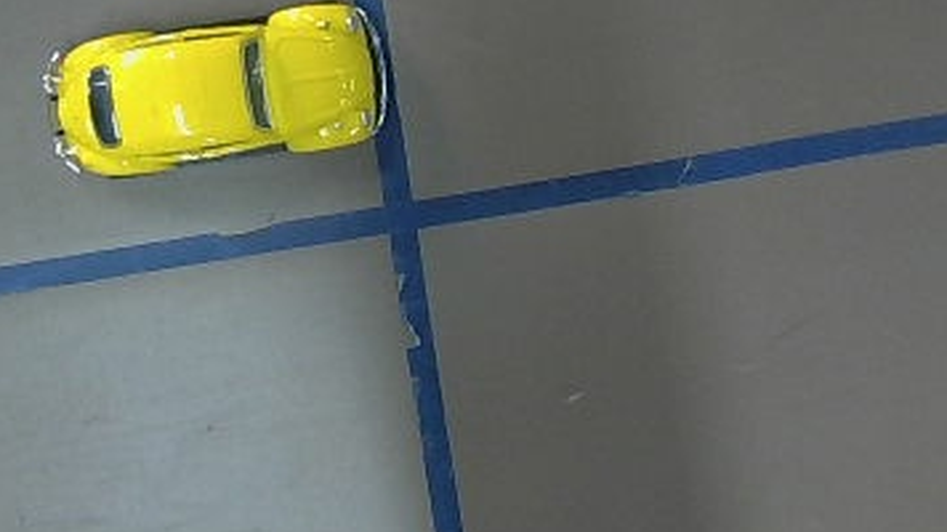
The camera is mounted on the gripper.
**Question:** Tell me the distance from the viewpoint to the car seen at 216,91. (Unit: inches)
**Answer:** 15.3

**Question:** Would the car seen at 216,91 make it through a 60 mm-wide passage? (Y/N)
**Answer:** Y

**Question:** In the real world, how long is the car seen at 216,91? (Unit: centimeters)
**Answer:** 11.0

